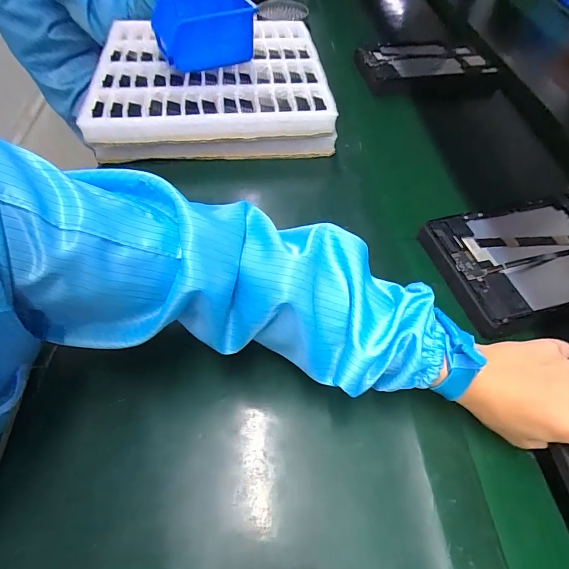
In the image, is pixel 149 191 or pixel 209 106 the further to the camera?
pixel 209 106

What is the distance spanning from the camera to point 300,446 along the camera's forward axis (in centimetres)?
31.1

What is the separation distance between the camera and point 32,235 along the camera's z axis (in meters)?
0.196

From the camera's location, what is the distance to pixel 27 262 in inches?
7.96

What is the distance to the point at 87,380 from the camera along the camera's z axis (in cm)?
31.9

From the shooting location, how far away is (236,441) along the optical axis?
31.1cm

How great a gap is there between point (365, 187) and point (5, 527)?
55.6 cm

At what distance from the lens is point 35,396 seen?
30.6 centimetres

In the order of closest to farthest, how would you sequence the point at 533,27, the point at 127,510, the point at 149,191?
the point at 149,191
the point at 127,510
the point at 533,27

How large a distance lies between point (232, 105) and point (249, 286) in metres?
0.368

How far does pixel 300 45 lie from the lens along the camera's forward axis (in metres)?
0.610

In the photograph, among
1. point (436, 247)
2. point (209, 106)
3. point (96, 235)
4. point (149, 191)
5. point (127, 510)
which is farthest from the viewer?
point (209, 106)

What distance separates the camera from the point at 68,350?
319 mm

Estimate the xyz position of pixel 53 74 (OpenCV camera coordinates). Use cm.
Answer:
(-52.7, -47.8, 84.3)

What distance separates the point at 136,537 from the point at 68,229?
22.9 centimetres

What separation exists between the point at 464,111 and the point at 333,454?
2.430ft

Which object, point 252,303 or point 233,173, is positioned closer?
point 252,303

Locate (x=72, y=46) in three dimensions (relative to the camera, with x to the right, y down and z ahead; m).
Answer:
(-0.439, -0.493, 0.767)

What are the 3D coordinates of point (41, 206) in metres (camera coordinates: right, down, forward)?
(-0.131, -0.042, 0.198)

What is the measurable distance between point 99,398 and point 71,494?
0.071m

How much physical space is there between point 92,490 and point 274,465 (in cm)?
14.1

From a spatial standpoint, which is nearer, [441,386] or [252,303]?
[252,303]

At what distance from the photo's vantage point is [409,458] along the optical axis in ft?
1.009
